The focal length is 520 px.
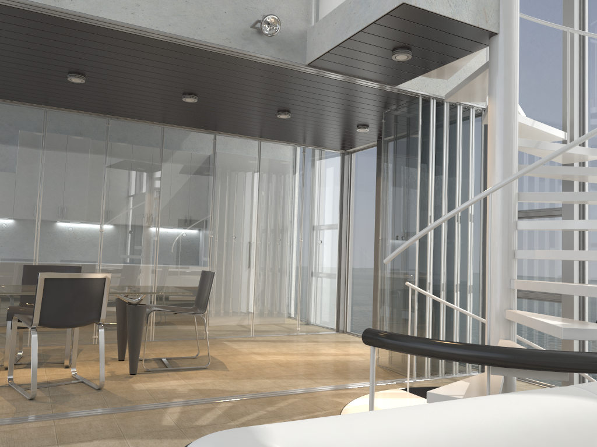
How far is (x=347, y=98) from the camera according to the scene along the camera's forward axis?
5.14 meters

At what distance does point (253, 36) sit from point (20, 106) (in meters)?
3.22

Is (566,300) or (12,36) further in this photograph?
(566,300)

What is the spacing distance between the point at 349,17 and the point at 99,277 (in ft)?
8.97

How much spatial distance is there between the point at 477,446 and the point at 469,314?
339 cm

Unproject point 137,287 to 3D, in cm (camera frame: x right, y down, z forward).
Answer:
(-158, 63, 508)

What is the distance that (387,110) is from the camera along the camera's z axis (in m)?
5.52

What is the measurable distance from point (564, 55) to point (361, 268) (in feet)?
12.5

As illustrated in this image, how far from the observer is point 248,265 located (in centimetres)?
697

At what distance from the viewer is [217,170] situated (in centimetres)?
677

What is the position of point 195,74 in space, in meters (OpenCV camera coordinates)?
(-0.92, -1.33, 4.61)

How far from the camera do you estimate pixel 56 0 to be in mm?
3425

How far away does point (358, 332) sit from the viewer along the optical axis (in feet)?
24.1

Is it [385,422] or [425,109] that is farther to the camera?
[425,109]

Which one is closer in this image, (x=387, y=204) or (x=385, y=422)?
(x=385, y=422)

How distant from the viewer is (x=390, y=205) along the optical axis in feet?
17.3

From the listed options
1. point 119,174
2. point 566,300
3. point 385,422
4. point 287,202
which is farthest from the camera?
point 287,202

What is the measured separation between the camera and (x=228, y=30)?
399 cm

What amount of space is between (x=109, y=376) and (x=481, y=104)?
4.39 m

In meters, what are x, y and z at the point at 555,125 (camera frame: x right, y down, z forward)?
(2.37, -0.91, 4.77)

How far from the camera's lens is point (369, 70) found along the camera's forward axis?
436 centimetres

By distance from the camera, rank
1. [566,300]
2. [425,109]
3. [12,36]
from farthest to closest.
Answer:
[425,109] > [566,300] > [12,36]

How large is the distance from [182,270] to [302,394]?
293 cm
